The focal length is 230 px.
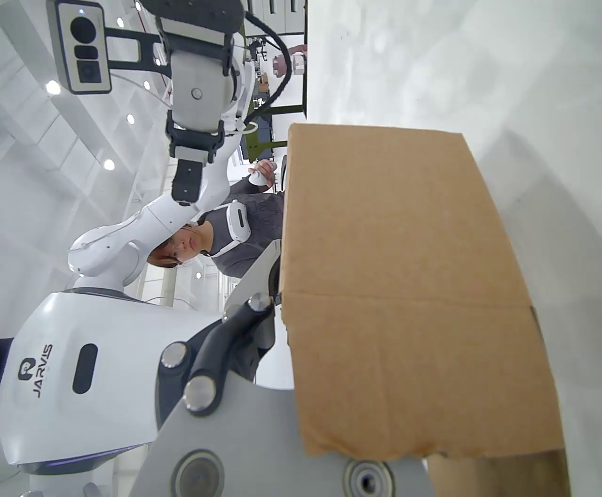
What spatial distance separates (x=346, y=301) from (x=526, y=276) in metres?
0.12

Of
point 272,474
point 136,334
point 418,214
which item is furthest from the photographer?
point 136,334

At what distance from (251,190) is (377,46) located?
0.78 meters

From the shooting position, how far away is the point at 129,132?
531.7 centimetres

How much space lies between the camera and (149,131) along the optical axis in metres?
5.97

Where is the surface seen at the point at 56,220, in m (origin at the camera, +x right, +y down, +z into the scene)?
(-4.226, -0.306, 3.766)

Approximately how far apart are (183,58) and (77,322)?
1.370 feet

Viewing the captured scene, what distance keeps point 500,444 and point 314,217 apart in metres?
0.08

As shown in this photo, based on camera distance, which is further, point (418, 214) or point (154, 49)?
point (154, 49)

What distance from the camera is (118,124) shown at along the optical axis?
504.6 centimetres

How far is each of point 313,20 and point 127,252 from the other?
58.8cm

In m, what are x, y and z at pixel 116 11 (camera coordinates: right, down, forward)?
(-4.173, -5.403, 4.723)

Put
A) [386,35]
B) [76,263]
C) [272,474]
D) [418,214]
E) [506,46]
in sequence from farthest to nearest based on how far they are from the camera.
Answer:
[76,263], [386,35], [506,46], [418,214], [272,474]

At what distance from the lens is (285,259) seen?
2.76 inches

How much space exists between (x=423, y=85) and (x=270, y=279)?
0.610 ft

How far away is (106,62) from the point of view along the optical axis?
0.17 metres

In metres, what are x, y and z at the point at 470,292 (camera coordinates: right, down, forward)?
(0.051, 0.016, 0.061)

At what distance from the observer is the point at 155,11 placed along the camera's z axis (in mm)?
111

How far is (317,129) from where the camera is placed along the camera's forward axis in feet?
0.34

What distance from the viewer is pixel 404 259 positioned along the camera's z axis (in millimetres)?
68

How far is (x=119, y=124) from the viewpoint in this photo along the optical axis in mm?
5095

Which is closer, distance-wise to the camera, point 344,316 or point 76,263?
point 344,316

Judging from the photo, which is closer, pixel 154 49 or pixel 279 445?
pixel 279 445
